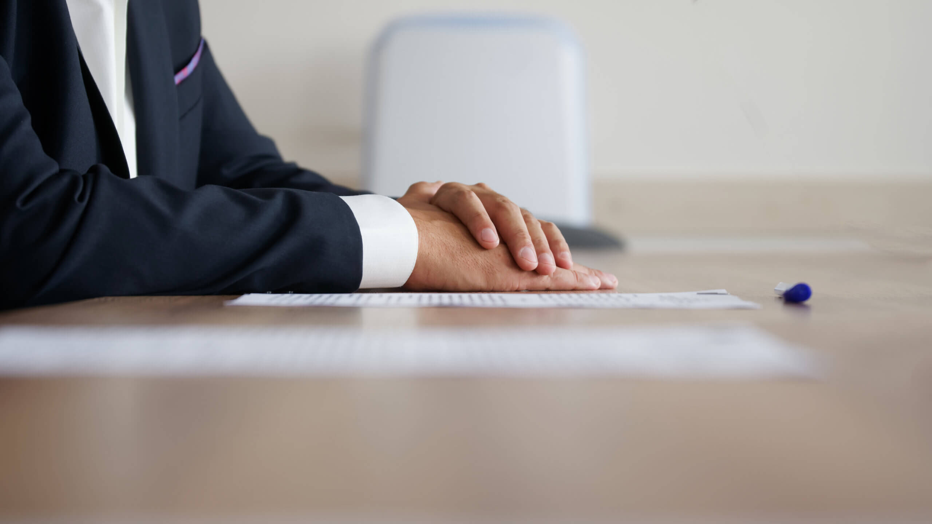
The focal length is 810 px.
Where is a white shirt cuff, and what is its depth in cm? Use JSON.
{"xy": [384, 239], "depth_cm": 55.6}
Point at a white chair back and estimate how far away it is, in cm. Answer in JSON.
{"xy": [480, 110], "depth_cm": 151.5}
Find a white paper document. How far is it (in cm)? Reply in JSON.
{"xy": [510, 300], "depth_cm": 52.1}
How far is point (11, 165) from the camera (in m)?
0.496
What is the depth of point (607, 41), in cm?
162.6
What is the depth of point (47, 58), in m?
0.618
